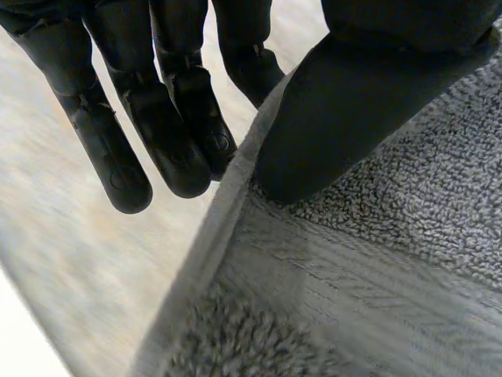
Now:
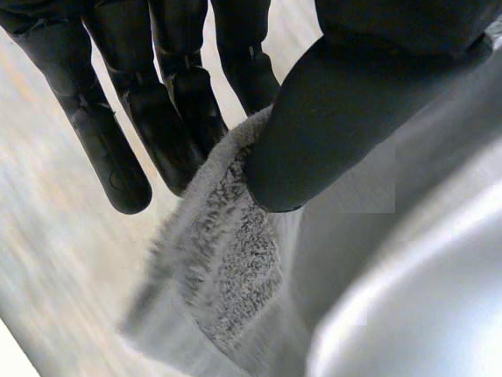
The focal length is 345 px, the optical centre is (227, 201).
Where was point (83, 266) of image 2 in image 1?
[143, 303]
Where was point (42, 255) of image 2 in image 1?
[103, 293]
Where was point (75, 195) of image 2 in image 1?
[135, 234]
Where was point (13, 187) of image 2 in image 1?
[76, 226]
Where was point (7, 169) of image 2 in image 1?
[71, 210]
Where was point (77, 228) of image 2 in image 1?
[136, 266]
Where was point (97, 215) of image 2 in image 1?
[156, 253]
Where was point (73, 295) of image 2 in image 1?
[133, 332]
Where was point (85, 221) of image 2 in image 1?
[144, 259]
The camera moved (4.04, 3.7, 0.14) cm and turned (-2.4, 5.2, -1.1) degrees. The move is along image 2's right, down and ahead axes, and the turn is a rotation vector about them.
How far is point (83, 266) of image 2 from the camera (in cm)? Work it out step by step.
In image 1: (143, 303)
Lens distortion: small
Without the rotation = (143, 303) rotated by (2.4, -5.2, 1.1) degrees = (108, 288)
Parallax in x = 108 - 83 = 25 px
Pixels from centre = 108 - 227 = -119 px
Depth = (focal length * move right - pixels from centre * move ahead) / parallax = (345 * 4.04 - (-119) * 0.14) / 25 = (1393.8 - (-16.66)) / 25 = 1410.46 / 25 = 56.4 cm
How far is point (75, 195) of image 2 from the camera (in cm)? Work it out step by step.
In image 1: (135, 234)
Lens distortion: small
Without the rotation = (135, 234) rotated by (2.4, -5.2, 1.1) degrees = (100, 218)
Parallax in x = 100 - 75 = 25 px
Pixels from centre = 100 - 227 = -127 px
Depth = (focal length * move right - pixels from centre * move ahead) / parallax = (345 * 4.04 - (-127) * 0.14) / 25 = (1393.8 - (-17.78)) / 25 = 1411.58 / 25 = 56.5 cm
